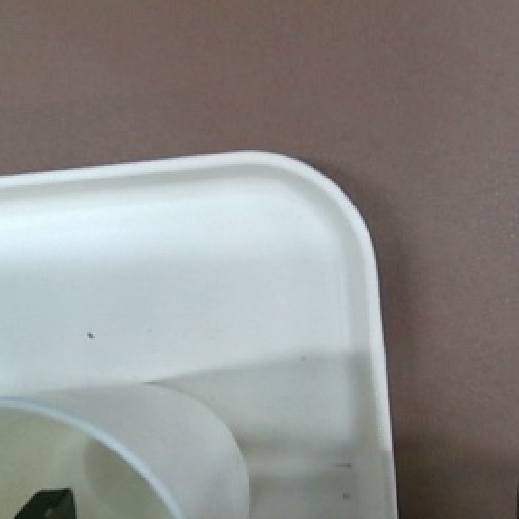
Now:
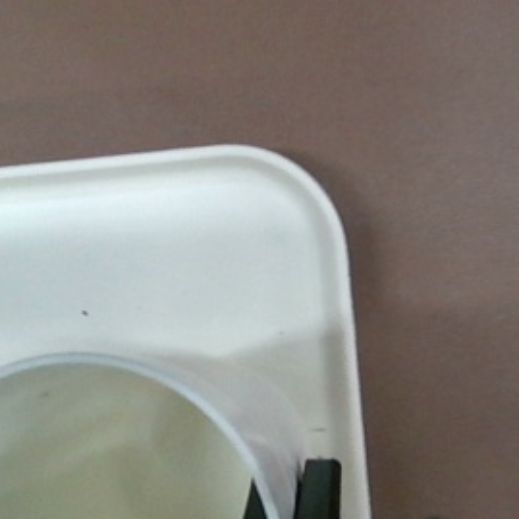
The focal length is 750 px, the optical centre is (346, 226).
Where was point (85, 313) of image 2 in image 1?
[90, 335]
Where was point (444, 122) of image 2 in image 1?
[482, 128]
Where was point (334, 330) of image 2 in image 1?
[362, 357]
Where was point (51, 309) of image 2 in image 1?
[52, 331]
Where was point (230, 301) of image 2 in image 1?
[248, 323]
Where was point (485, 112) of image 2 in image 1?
out of view
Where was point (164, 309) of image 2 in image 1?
[176, 331]
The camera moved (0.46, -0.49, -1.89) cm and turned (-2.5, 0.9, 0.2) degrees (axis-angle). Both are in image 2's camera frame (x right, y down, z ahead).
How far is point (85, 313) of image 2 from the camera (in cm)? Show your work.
Same point in image 1: (90, 335)
Lens distortion: small
With the camera's turn undone = (90, 335) rotated by (2.5, -0.9, -0.2) degrees = (79, 303)
Parallax in y = 303 − 313 = -10 px
Pixels from centre = 303 − 226 = 77 px
Depth = (focal length × move down − pixels from centre × move ahead) / parallax = (750 × (-0.49) − 77 × (-1.89)) / (-10) = (-367.5 − (-145.53)) / (-10) = -221.97 / (-10) = 22.2 cm
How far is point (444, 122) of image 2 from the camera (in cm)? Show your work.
Same point in image 1: (482, 128)
Lens distortion: small
With the camera's turn undone = (482, 128) rotated by (2.5, -0.9, -0.2) degrees = (470, 94)
Parallax in y = 94 − 122 = -28 px
Pixels from centre = 94 − 226 = -132 px
Depth = (focal length × move down − pixels from centre × move ahead) / parallax = (750 × (-0.49) − (-132) × (-1.89)) / (-28) = (-367.5 − 249.48) / (-28) = -616.98 / (-28) = 22.0 cm
